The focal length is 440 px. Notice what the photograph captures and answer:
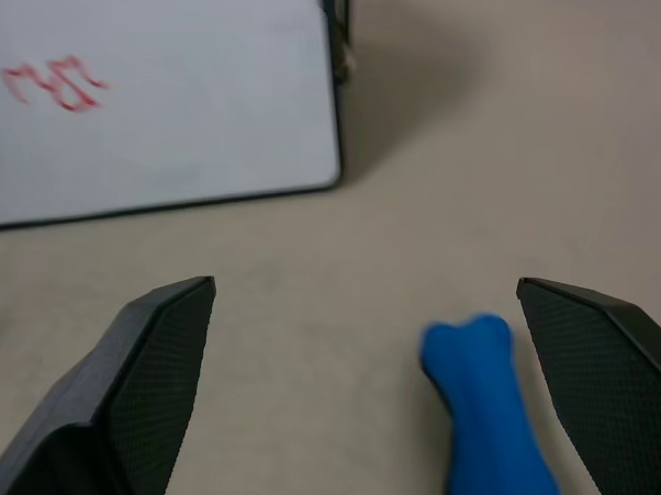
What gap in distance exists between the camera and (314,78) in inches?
8.69

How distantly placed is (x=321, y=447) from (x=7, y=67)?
231 mm

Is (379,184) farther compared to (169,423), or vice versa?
(379,184)

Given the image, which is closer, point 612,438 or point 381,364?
point 612,438

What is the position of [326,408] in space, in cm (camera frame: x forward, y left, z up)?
(16.9, 0.2, -6.3)

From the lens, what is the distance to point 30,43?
20.3 centimetres

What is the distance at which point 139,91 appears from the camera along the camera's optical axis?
0.217 m

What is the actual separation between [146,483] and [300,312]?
0.131 meters

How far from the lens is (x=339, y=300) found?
19.5 centimetres

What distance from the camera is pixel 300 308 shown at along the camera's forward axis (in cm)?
19.5

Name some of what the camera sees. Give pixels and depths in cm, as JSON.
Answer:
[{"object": "blue eraser", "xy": [489, 423], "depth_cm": 14.3}]

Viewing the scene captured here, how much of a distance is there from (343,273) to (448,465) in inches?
3.55

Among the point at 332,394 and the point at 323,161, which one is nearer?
the point at 332,394

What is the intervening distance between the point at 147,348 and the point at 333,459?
0.377 feet

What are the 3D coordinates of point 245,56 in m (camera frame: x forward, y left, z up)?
(0.213, 0.042, 0.095)

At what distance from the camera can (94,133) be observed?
8.89 inches

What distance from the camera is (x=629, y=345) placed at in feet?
0.225

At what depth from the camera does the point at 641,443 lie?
6.6cm
